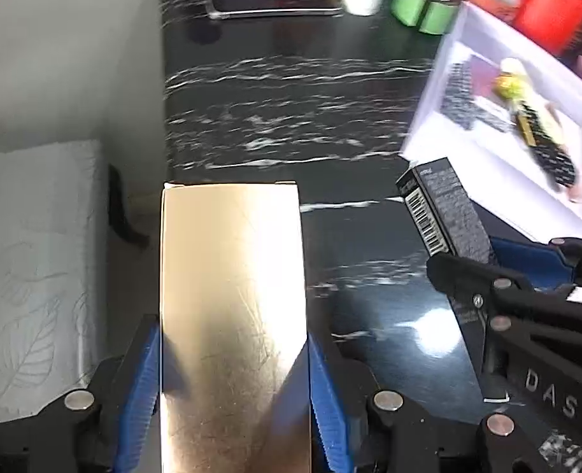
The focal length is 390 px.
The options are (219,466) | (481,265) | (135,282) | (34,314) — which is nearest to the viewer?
(219,466)

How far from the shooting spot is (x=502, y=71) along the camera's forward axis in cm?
36.3

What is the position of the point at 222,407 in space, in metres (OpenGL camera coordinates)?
(-0.018, -0.049, -0.103)

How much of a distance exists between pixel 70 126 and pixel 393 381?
70.5 cm

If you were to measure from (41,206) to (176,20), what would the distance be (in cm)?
37.8

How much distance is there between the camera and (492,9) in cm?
35.3

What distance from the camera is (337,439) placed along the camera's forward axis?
7.9 centimetres

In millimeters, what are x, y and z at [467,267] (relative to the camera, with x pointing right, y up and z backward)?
(72, -13, -147)

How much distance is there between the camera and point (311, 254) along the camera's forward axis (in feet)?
0.869

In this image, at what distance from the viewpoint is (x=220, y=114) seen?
300 mm

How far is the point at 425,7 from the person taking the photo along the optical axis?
36.0 centimetres

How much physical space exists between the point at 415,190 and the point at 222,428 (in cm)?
13.0

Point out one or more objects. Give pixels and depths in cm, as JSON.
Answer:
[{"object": "black marble table", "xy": [282, 93], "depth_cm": 31.9}, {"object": "shiny gold box", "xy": [234, 335], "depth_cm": 11.0}, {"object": "grey padded seat", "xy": [8, 277], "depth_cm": 47.0}]

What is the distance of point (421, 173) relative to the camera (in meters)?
0.172

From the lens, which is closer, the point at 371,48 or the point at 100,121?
the point at 371,48

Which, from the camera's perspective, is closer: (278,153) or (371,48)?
(278,153)

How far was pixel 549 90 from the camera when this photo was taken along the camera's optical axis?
0.377 m

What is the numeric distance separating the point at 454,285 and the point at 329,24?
32.9 centimetres
